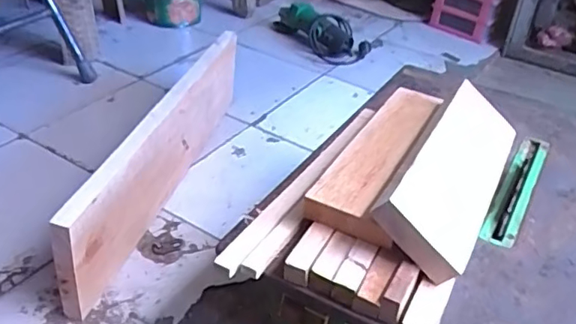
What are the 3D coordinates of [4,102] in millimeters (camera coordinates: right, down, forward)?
(-560, -118, 1098)

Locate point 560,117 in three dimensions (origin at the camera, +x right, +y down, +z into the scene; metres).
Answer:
(0.369, -0.060, 0.751)

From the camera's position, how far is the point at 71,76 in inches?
46.84

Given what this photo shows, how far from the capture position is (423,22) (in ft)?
5.406

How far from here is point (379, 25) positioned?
1.607 metres

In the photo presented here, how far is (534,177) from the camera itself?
62.5 centimetres

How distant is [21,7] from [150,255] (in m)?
0.885

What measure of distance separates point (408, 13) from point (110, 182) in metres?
1.276

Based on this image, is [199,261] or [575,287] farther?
[199,261]

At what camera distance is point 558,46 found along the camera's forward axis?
5.027 ft

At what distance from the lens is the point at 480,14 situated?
1535mm

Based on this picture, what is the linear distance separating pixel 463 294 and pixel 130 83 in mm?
927

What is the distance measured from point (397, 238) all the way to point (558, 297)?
0.506 ft

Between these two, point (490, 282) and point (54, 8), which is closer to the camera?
point (490, 282)

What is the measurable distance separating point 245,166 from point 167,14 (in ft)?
2.223

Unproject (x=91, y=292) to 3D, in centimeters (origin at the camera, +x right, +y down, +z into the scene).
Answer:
(-24.7, 16.4, 69.7)

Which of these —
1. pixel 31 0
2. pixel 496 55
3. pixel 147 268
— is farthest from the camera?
pixel 496 55

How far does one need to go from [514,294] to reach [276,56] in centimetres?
105.2

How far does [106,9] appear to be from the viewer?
167.8 cm

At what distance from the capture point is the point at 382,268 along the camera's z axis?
0.467 metres

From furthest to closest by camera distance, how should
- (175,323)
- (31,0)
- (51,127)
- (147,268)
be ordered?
(31,0)
(51,127)
(147,268)
(175,323)

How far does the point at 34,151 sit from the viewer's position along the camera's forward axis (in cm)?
96.9

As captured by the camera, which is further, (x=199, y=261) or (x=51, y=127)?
(x=51, y=127)
